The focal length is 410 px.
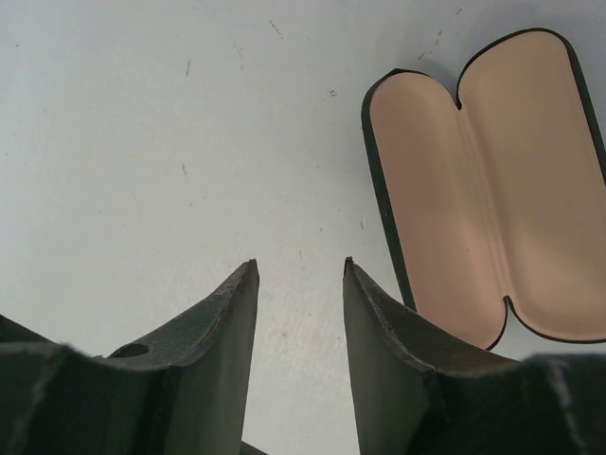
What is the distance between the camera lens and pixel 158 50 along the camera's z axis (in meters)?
0.288

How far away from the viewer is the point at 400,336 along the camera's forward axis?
83 mm

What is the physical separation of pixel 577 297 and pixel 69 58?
0.369 metres

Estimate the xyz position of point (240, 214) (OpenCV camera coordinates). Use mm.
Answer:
(-43, -9, 280)

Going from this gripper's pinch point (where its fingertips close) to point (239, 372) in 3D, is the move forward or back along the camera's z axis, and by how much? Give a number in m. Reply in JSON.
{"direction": "back", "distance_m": 0.046}

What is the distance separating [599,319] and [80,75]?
0.366 meters

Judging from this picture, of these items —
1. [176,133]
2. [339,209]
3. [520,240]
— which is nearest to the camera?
[520,240]

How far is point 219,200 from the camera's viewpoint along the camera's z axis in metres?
0.284

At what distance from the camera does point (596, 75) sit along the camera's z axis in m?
0.221

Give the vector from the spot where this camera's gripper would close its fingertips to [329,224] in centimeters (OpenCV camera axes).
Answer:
(1.8, -1.9, 11.6)

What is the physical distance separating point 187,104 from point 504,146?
8.10 inches

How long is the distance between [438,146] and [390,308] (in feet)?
0.548

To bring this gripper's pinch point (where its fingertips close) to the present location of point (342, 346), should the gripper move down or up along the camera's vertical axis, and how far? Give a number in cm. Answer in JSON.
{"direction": "down", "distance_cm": 6.1}

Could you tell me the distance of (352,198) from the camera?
26.0cm

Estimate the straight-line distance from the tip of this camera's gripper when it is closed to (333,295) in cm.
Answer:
12.3

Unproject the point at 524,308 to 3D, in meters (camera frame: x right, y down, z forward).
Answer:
(0.122, 0.045, 0.223)

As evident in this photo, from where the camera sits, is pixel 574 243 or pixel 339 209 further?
pixel 339 209

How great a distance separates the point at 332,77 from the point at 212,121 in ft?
0.286

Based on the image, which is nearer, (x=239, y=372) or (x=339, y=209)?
(x=239, y=372)

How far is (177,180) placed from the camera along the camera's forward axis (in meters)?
0.291

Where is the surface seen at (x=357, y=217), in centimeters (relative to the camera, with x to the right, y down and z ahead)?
(3.5, -0.6, 26.0)

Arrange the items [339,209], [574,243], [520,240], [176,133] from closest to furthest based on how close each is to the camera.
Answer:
[574,243], [520,240], [339,209], [176,133]

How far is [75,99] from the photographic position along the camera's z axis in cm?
30.8

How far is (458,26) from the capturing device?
0.778 feet

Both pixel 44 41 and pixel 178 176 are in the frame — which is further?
pixel 44 41

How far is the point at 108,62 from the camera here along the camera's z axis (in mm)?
299

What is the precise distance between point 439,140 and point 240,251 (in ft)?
0.484
